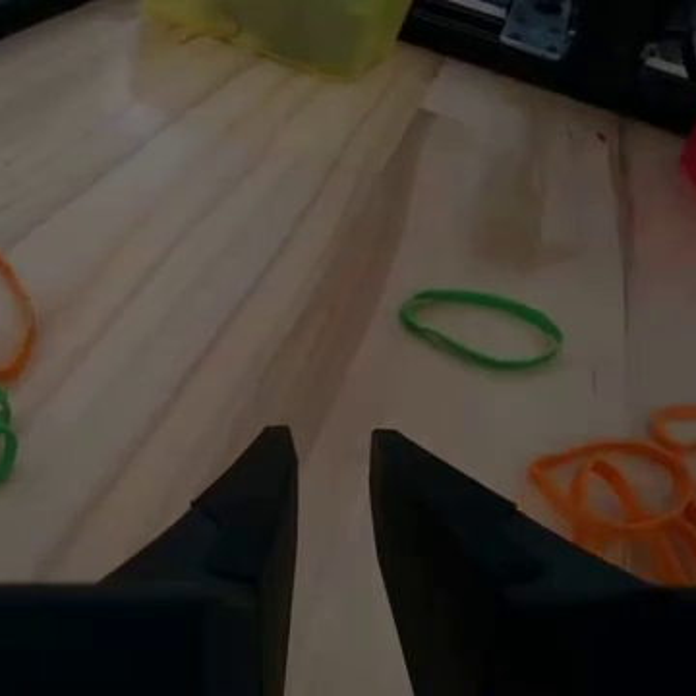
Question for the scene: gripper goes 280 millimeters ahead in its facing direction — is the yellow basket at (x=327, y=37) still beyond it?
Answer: yes
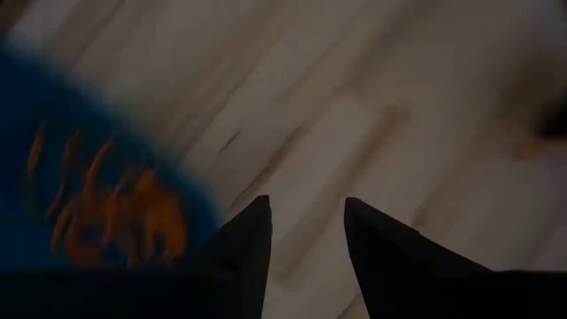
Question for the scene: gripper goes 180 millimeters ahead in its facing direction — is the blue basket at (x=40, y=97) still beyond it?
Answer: no
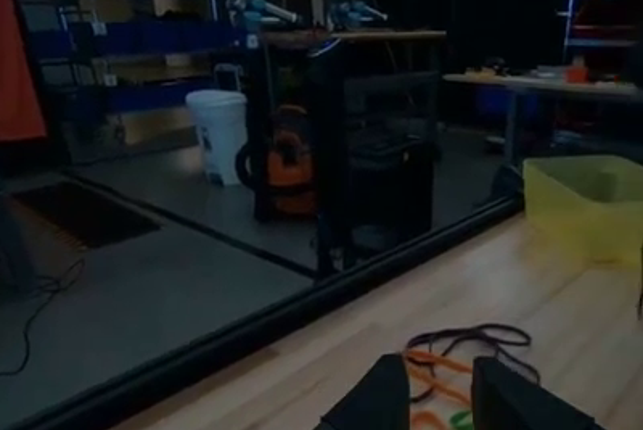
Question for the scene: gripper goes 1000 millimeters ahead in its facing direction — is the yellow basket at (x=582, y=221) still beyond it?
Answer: no
